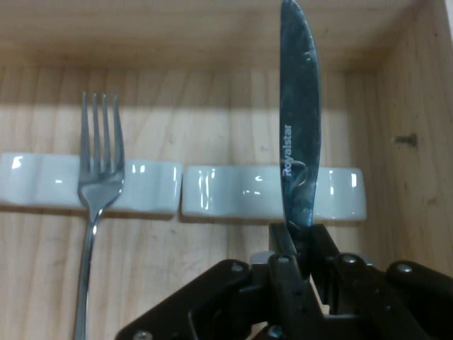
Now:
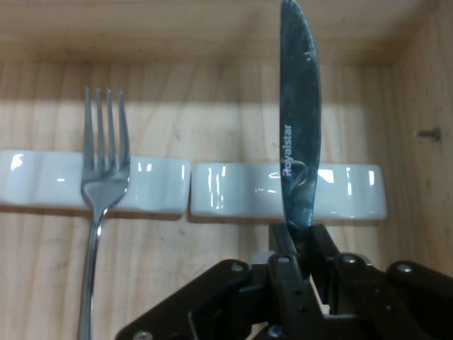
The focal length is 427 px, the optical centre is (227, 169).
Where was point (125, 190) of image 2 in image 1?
[120, 191]
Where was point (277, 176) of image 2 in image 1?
[264, 179]
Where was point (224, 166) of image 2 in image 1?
[213, 168]
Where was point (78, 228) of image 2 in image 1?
[75, 227]
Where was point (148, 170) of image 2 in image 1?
[141, 172]
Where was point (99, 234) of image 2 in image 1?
[94, 233]
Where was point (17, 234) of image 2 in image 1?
[17, 233]
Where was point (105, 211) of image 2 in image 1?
[100, 211]
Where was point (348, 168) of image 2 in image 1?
[331, 171]
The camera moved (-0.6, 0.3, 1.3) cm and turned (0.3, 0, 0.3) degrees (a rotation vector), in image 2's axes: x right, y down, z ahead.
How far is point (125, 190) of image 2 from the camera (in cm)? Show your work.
Same point in image 1: (120, 191)
Lens distortion: small
Corrected for the turn = (120, 191) rotated by (-0.3, 0, -0.3) degrees = (120, 194)
Disparity in x = 120 − 125 = -5 px, too small to triangulate
Depth ≈ 23.6 cm
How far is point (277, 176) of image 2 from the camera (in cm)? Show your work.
Same point in image 1: (264, 179)
Lens distortion: small
Corrected for the turn = (264, 179) rotated by (-0.3, 0, -0.3) degrees = (264, 181)
Disparity in x = 264 − 277 = -13 px
Pixels from centre = 264 − 227 = 37 px
Depth = (focal length × move right − pixels from centre × move ahead) / disparity = (427 × (-0.6) − 37 × 1.3) / (-13) = (-256.2 − 48.1) / (-13) = -304.3 / (-13) = 23.4 cm
